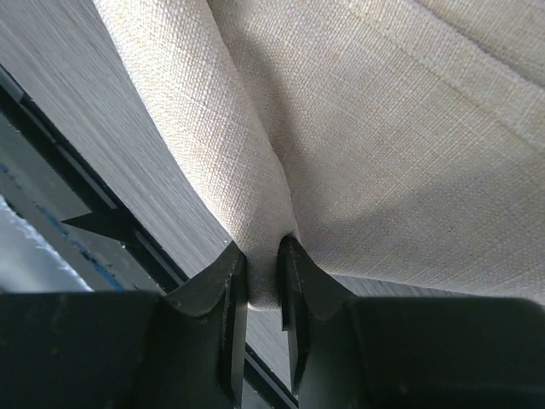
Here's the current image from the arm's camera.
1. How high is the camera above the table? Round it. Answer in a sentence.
The camera is at 11 cm.
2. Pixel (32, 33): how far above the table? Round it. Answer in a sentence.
It's 0 cm up.
